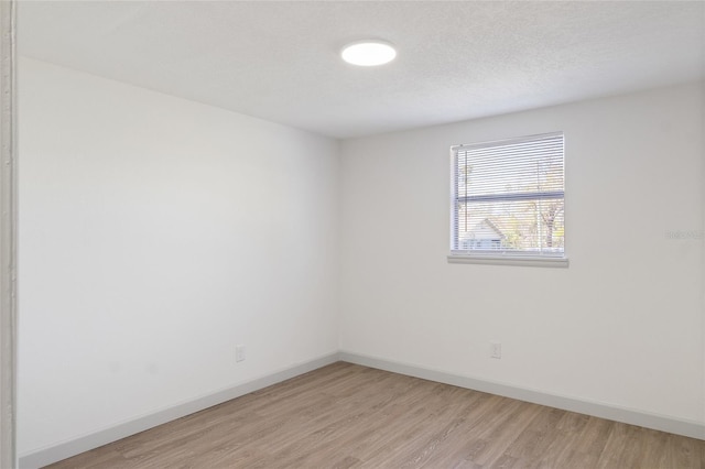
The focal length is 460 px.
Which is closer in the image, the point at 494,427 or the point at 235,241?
the point at 494,427

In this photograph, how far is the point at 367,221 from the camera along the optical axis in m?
4.83

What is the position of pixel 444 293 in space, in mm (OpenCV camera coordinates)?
(861, 551, 4266)

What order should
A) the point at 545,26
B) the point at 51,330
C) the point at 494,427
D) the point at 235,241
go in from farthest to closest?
the point at 235,241 > the point at 494,427 > the point at 51,330 > the point at 545,26

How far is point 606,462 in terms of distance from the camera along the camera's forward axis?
2.78 meters

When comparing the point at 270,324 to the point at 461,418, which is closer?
the point at 461,418

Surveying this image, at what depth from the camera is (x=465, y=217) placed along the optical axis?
423 centimetres

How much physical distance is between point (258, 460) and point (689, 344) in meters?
2.97

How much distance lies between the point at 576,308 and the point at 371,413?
70.6 inches

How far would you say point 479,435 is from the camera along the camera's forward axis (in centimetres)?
316

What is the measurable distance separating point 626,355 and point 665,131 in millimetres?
1627

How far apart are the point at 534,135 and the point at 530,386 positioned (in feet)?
6.82

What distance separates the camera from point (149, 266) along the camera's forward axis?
129 inches

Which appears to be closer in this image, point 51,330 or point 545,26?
point 545,26

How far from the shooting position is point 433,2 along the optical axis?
2023 millimetres

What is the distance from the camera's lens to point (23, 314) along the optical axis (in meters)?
2.63

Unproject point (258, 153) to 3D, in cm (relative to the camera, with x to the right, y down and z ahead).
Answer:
(-85, -73, 410)

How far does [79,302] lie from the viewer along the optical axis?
2889 millimetres

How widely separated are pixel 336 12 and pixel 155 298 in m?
2.36

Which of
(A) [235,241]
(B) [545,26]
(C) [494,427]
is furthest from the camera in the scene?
(A) [235,241]

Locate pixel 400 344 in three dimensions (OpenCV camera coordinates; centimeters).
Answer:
(48, 110, 457)

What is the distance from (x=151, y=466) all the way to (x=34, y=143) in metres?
2.03

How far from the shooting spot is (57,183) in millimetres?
2781
